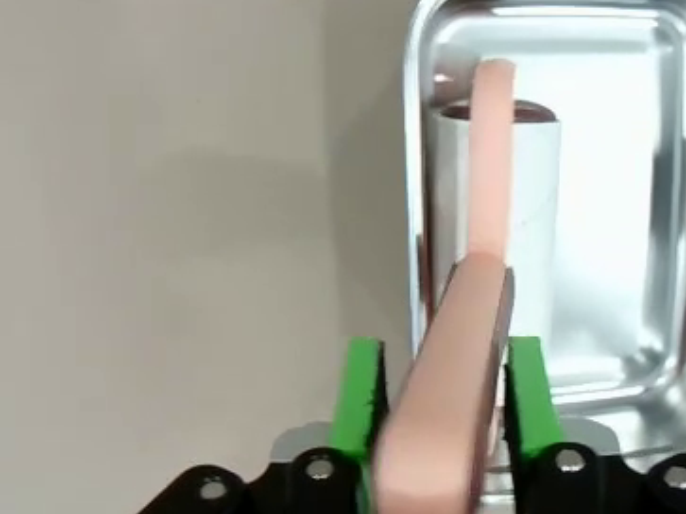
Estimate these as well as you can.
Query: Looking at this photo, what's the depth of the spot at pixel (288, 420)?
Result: 286 mm
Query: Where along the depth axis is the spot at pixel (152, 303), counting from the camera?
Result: 272 mm
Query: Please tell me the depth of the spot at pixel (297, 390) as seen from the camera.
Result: 281 mm
